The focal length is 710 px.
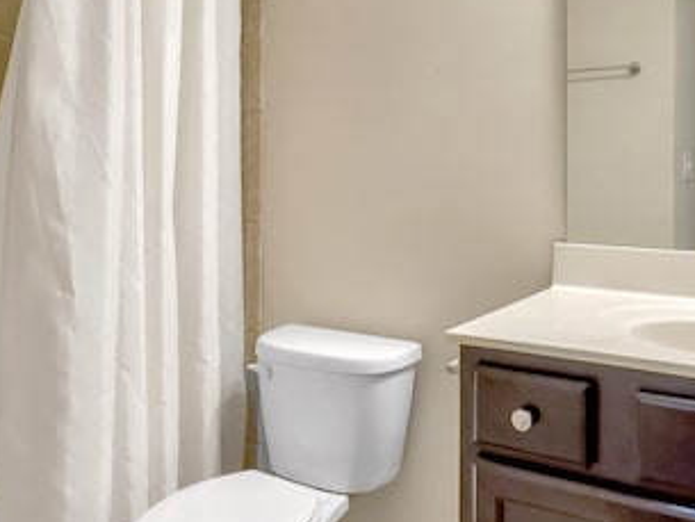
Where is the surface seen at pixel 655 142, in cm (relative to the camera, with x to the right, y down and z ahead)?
(68, -26, 149)

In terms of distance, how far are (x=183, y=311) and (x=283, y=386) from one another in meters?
0.34

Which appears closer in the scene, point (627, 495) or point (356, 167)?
point (627, 495)

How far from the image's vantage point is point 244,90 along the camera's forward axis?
7.01 feet

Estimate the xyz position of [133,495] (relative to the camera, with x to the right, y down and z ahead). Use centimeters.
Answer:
(-47, 51, 177)

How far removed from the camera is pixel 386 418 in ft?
5.95

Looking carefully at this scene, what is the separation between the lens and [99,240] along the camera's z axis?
1612 millimetres

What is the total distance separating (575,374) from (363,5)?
1190mm

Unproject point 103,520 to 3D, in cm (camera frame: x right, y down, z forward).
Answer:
(-51, 54, 171)

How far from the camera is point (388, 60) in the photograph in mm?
1846

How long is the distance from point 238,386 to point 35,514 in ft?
2.05

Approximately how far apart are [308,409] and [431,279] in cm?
44

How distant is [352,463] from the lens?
1805 millimetres

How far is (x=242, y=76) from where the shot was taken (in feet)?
7.02

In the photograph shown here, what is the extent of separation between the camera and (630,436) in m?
1.09

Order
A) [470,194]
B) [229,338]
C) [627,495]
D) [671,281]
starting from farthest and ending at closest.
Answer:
[229,338]
[470,194]
[671,281]
[627,495]

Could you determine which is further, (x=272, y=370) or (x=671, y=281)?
(x=272, y=370)

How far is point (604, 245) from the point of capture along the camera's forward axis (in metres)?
1.56

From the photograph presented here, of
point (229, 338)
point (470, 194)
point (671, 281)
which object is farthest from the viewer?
point (229, 338)

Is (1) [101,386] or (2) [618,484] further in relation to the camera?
(1) [101,386]

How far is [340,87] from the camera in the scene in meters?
1.95

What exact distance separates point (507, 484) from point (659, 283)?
1.91 ft

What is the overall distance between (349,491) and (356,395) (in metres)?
0.23
